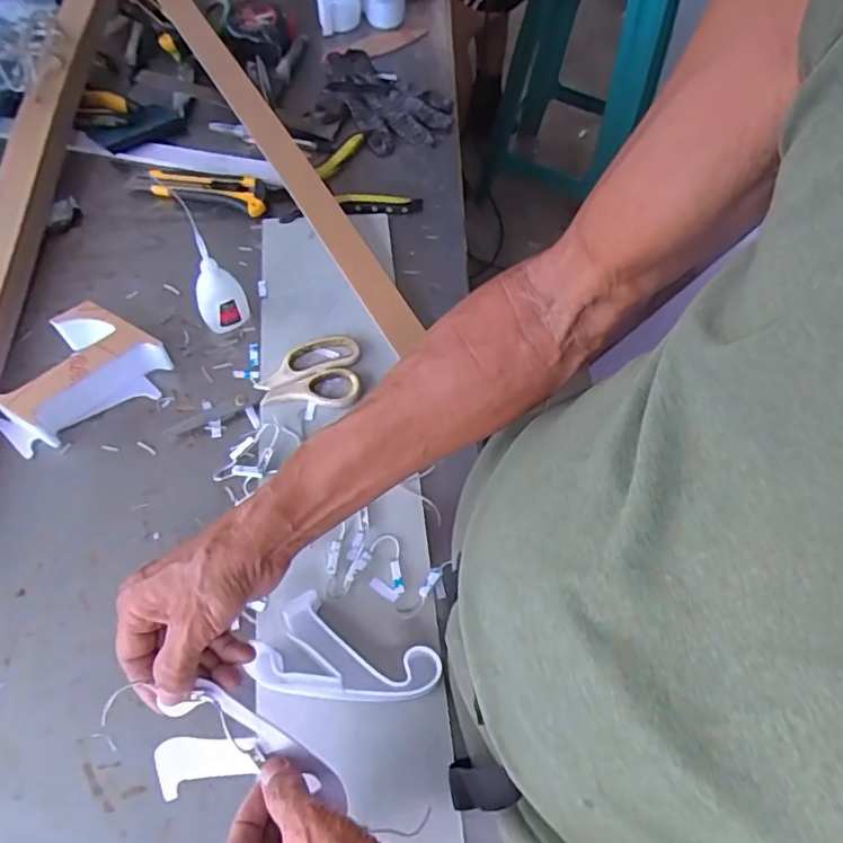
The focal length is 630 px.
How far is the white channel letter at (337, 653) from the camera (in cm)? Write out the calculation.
Endpoints: (281, 612), (434, 688)
True span: about 12.5 cm
Span in pixels = sqrt((434 - 281)^2 + (688 - 612)^2) = 171 px
Depth = focal length * true span / span in pixels = 630 * 12.5 / 171 = 46.1 cm
